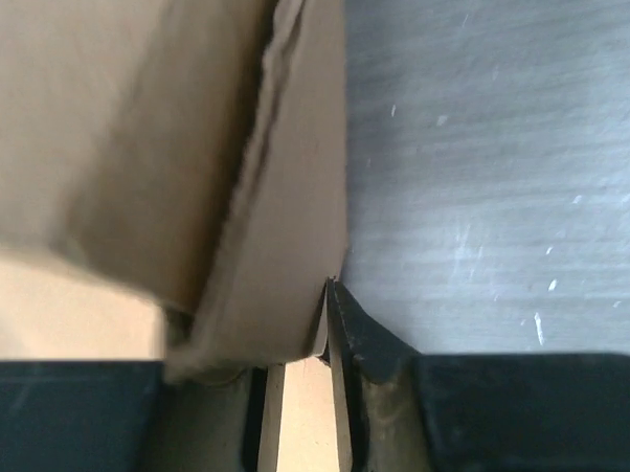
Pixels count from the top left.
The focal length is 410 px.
**distance camera the point at (563, 104)
(in mm) Digits only.**
160

**Work out whether the point at (533, 83) or the point at (420, 164) is the more distant one.**
point at (420, 164)

**What's the range from the camera to the point at (527, 403)? (in mm) Digits only.**
32

**Between the point at (500, 96) and the point at (351, 132), which is nearer the lens?**
point at (500, 96)

**Tell me the distance from the viewpoint to the point at (399, 335). (in mm) Digits only.**
230

**What's the spatial distance between the point at (420, 164) and the point at (500, 96)? (in mm) Digits only.**
43

